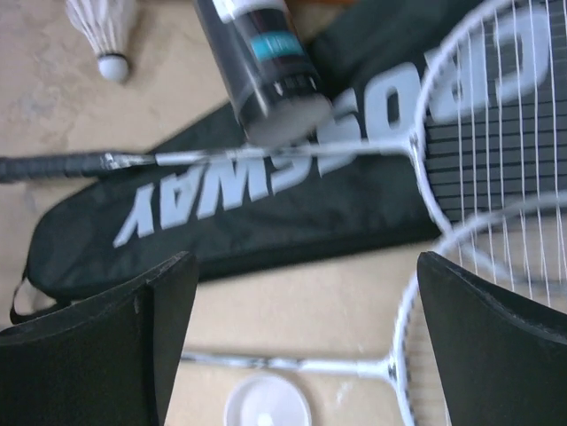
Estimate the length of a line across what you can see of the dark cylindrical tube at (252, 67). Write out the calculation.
Real size ≈ 5.8 cm
Edges: (224, 79), (302, 46)
Size in pixels = √((302 - 224)² + (79 - 46)²) = 85 px
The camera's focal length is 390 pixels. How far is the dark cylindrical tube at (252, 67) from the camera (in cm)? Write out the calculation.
Distance from the camera = focal length × real size / size in pixels = 390 × 5.8 / 85 = 26.6 cm
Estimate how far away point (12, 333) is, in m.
0.074
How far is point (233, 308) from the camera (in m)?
0.305
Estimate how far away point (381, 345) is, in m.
0.263
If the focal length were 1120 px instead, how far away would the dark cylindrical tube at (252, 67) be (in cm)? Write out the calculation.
Distance from the camera = focal length × real size / size in pixels = 1120 × 5.8 / 85 = 76.4 cm
